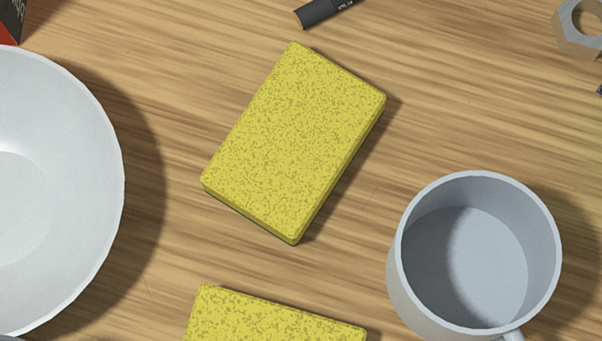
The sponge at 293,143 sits 67.6cm from the camera.
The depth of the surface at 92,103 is 65.7cm.
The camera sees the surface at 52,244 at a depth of 68.9cm.
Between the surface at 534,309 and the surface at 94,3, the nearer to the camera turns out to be the surface at 534,309.
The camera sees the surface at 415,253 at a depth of 68.6cm.
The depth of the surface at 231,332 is 65.2cm.
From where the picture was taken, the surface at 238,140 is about 67.7cm away.
